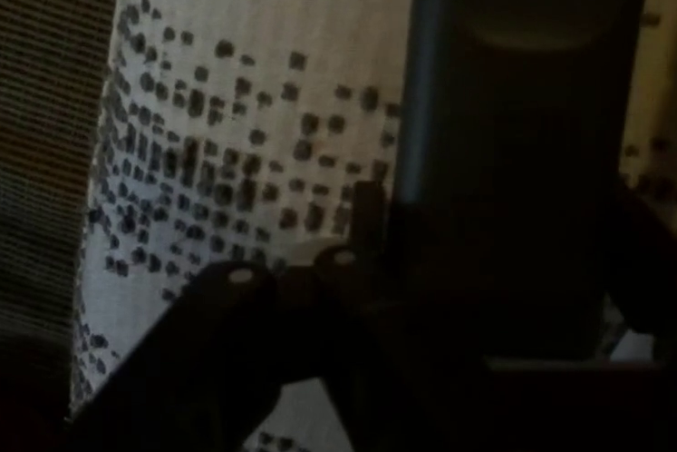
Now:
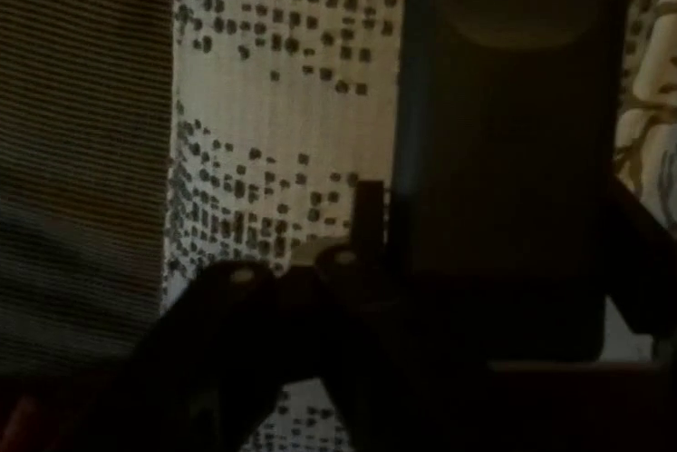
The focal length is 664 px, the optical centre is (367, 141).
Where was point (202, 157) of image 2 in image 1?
[147, 55]
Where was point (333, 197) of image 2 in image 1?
[335, 124]
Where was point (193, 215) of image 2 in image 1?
[127, 143]
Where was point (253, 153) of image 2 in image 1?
[222, 49]
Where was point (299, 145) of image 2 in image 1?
[293, 40]
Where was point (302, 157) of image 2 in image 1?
[295, 58]
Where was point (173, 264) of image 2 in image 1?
[95, 215]
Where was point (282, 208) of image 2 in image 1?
[256, 136]
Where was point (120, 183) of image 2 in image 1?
[52, 121]
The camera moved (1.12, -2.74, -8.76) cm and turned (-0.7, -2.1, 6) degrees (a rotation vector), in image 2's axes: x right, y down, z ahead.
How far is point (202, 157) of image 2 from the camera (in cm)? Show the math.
In image 1: (147, 55)
Lens distortion: small
With the camera's turn undone = (147, 55) rotated by (0.7, 2.1, -6) degrees = (165, 70)
Shift in y = 70 - 157 = -87 px
Pixels from centre = 70 - 141 = -71 px
Depth = (focal length × move down - pixels from centre × move ahead) / shift = (664 × (-2.74) - (-71) × (-8.76)) / (-87) = (-1819.36 - 621.96) / (-87) = -2441.32 / (-87) = 28.1 cm
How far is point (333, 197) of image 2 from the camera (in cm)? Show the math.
In image 1: (335, 124)
Lens distortion: small
With the camera's turn undone = (335, 124) rotated by (0.7, 2.1, -6) degrees = (357, 118)
Shift in y = 118 - 197 = -79 px
Pixels from centre = 118 - 141 = -23 px
Depth = (focal length × move down - pixels from centre × move ahead) / shift = (664 × (-2.74) - (-23) × (-8.76)) / (-79) = (-1819.36 - 201.48) / (-79) = -2020.84 / (-79) = 25.6 cm
